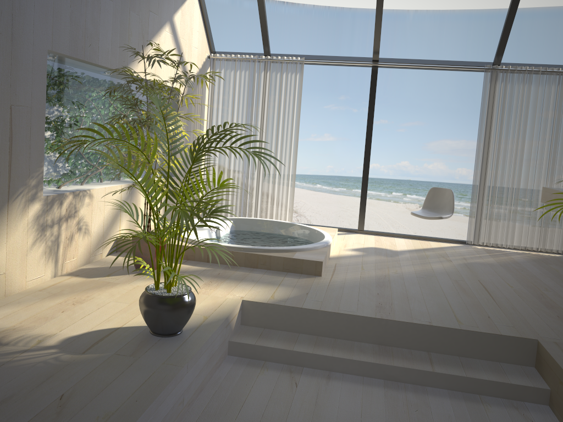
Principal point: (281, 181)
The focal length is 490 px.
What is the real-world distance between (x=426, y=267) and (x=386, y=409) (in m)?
2.19

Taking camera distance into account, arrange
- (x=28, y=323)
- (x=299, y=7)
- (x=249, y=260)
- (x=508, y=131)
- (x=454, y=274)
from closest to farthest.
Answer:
(x=28, y=323), (x=249, y=260), (x=454, y=274), (x=508, y=131), (x=299, y=7)

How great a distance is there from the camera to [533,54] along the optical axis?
568 inches

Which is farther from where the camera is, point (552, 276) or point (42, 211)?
point (552, 276)

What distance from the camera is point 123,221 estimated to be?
437 cm

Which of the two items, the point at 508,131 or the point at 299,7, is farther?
the point at 299,7

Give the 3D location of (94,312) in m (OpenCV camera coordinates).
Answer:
(-1.08, 0.76, 2.83)

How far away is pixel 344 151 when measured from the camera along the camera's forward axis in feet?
53.0

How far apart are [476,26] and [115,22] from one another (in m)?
13.7

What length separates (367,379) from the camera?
281cm

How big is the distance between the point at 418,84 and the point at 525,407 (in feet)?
46.0

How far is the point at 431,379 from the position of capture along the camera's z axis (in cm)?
277

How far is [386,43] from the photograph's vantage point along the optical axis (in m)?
15.7

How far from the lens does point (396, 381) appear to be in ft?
9.22

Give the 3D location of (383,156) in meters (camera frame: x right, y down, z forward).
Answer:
(3.35, -0.84, 15.99)

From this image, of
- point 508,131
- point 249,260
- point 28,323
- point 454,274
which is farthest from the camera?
point 508,131

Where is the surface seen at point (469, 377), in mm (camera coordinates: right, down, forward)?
(1057, 1098, 2733)

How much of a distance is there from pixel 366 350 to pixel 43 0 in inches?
118

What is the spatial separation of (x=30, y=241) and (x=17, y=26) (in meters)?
1.35

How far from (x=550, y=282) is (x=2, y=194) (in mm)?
4364

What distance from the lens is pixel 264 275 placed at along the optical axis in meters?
3.88

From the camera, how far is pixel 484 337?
9.72 feet

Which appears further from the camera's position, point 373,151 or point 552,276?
point 373,151
